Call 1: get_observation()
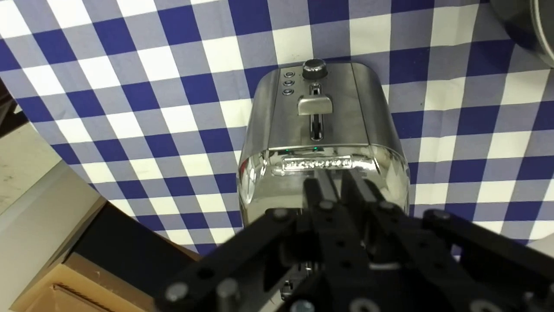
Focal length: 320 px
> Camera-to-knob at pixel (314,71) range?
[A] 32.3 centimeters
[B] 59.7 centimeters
[A]
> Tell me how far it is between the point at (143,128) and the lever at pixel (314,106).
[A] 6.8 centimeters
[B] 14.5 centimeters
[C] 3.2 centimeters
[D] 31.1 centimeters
[D]
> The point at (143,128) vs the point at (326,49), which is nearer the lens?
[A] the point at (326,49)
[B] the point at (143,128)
[A]
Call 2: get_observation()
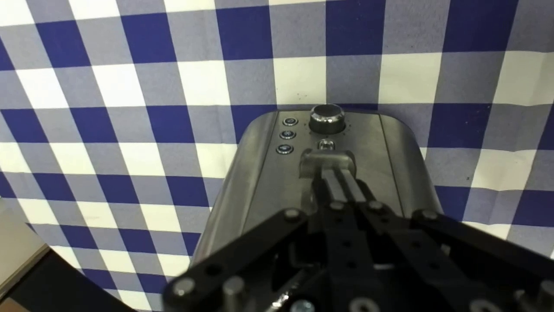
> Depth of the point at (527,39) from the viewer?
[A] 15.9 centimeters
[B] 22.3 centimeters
[B]
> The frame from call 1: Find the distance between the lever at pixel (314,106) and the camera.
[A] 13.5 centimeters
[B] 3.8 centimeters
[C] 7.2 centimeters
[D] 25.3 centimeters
[D]
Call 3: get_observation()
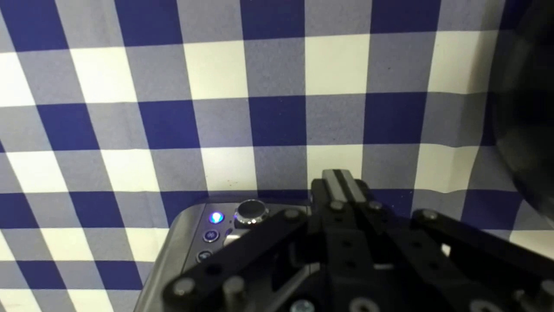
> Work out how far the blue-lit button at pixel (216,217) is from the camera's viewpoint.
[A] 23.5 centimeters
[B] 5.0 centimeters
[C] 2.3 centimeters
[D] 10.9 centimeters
[A]
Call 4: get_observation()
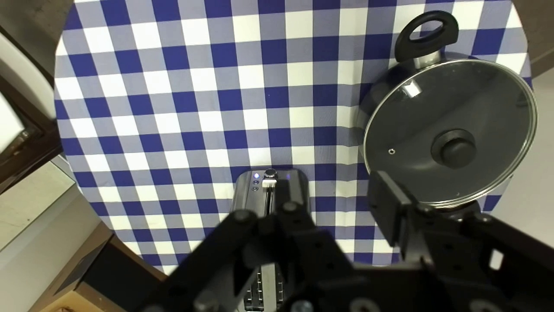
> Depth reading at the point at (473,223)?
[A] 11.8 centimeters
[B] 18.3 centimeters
[A]
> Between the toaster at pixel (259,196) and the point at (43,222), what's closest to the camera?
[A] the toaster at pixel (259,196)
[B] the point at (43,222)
[A]
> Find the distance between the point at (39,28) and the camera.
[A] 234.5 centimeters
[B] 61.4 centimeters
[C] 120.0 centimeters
[C]
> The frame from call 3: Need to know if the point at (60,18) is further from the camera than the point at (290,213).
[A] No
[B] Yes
[B]
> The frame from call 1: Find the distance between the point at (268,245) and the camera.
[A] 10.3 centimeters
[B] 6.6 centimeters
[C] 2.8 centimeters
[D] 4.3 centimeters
[A]
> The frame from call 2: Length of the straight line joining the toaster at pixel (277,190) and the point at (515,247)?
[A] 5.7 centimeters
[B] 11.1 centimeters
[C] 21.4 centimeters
[B]
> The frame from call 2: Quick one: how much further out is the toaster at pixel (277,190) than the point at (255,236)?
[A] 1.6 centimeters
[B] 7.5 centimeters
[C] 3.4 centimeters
[B]
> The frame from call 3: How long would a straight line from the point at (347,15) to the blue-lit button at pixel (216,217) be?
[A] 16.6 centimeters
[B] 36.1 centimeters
[A]
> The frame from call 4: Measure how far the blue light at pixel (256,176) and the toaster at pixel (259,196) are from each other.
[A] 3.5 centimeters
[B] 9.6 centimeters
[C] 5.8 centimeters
[C]
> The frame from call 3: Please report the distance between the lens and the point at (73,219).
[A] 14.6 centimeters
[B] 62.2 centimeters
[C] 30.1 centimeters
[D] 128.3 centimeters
[C]
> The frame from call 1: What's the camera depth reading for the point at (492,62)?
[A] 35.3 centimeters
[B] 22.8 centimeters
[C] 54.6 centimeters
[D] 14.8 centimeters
[A]
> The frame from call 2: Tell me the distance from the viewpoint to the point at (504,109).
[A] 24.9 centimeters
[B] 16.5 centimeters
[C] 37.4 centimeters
[A]
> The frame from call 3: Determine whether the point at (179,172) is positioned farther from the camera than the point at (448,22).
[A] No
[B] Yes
[B]
